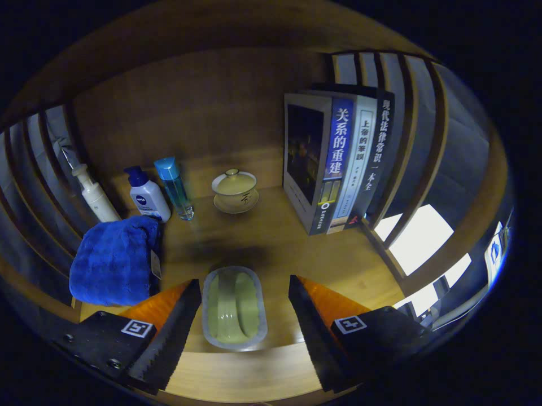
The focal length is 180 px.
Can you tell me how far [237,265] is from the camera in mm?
276

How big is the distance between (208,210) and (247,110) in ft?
0.845

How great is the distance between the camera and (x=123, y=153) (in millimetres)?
290

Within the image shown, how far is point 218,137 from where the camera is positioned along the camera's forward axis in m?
0.345

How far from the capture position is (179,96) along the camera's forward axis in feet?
0.850

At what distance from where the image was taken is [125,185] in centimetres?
34.1

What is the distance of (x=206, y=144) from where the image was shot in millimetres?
346

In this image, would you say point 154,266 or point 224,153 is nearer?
point 154,266

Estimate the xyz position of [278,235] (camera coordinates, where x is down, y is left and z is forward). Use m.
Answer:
(0.068, -0.015, 0.334)

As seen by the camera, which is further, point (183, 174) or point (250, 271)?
point (183, 174)

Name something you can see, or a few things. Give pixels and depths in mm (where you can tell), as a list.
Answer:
- saucer (234, 209): 369 mm
- pale green soap dish (235, 307)
- white pump bottle (95, 194): 245 mm
- wooden table (273, 242): 319 mm
- dark blue cap (136, 177): 269 mm
- clear blue bottle (174, 187)

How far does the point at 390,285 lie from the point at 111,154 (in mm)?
618

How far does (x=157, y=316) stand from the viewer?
7.2 centimetres

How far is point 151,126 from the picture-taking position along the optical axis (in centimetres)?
27.8

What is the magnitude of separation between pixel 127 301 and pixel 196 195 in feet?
1.060

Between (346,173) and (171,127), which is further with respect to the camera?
(171,127)

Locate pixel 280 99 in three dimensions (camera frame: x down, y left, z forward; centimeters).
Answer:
(-24.1, -2.8, 32.1)

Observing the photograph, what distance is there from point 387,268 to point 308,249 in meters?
0.156
